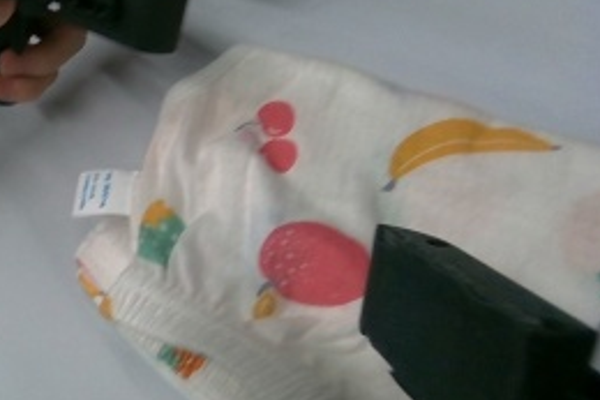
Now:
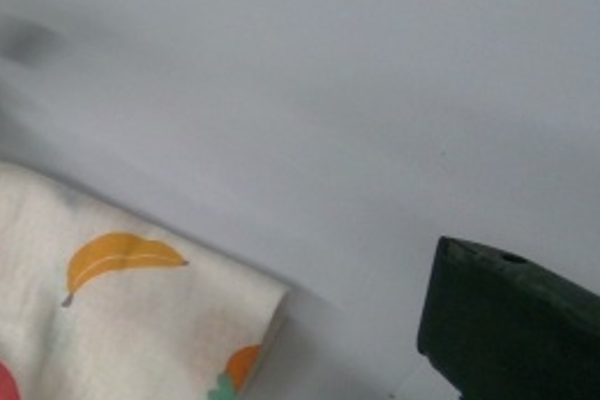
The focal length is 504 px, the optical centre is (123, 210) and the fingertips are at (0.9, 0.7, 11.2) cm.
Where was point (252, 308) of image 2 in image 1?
out of view
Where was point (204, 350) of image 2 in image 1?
[588, 233]
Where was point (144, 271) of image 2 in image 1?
[499, 155]
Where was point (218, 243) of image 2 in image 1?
[579, 135]
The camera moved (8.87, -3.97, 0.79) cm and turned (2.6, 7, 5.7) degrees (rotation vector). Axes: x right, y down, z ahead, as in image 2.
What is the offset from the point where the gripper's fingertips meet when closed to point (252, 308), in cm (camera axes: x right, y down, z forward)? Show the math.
Match in image 1: out of view, so can't triangulate
Estimated depth ≈ 14.3 cm
Right of the camera = (x - centre x) * depth / focal length = (252 - 123) * 14.3 / 504 = 3.7 cm
Down from the camera = (y - centre y) * depth / focal length = (308 - 210) * 14.3 / 504 = 2.8 cm
Offset = (right, down, depth) - fingertips = (3.7, 2.8, 14.3) - (0.9, 0.7, 11.2) = (2.8, 2.1, 3.1) cm
Between the fingers? no
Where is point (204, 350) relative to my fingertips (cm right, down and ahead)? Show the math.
Match in image 1: (588, 233)
Lens distortion: small
Corrected for the turn = (588, 233) rotated by (-2.6, -7, -5.7) degrees = (487, 214)
Disparity in x = 487 - 204 = 283 px
Pixels from centre = 487 - 123 = 364 px
Depth = (focal length * move right - pixels from centre * move ahead) / disparity = (504 * 8.87 - 364 * 0.79) / 283 = (4470.48 - 287.56) / 283 = 4182.92 / 283 = 14.8 cm
Right of the camera = (x - centre x) * depth / focal length = (204 - 123) * 14.8 / 504 = 2.4 cm
Down from the camera = (y - centre y) * depth / focal length = (350 - 210) * 14.8 / 504 = 4.1 cm
Offset = (right, down, depth) - fingertips = (2.4, 4.1, 14.8) - (0.9, 0.7, 11.2) = (1.5, 3.4, 3.6) cm
Between the fingers? no
